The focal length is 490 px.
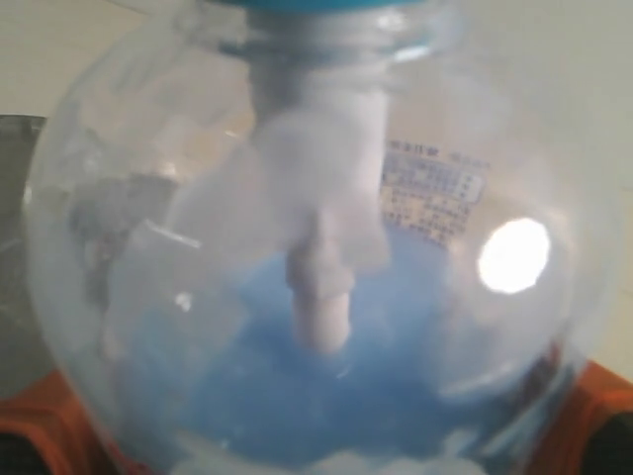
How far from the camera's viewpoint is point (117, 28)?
1.619 ft

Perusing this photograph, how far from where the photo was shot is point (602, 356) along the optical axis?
12.31 inches

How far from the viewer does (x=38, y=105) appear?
0.376m

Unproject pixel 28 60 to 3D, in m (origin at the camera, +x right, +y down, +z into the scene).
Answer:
(-0.243, -0.135, 0.417)

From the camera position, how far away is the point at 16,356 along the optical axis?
23.3cm

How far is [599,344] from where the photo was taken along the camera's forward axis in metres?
0.319

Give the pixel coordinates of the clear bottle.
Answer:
(298, 248)

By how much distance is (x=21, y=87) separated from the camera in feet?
1.271

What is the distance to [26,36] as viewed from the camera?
1.462 feet

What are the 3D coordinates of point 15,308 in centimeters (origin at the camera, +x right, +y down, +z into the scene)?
(-15.3, 4.5, 25.1)

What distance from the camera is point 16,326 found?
0.244 metres
